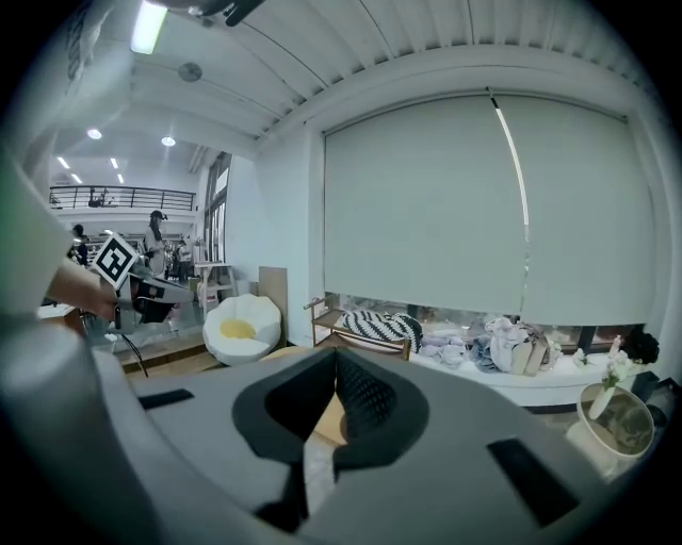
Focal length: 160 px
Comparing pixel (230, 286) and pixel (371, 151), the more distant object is pixel (230, 286).
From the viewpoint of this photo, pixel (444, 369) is 0.90 m away.
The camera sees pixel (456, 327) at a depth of 1.18 m.
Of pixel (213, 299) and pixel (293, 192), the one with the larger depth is pixel (213, 299).
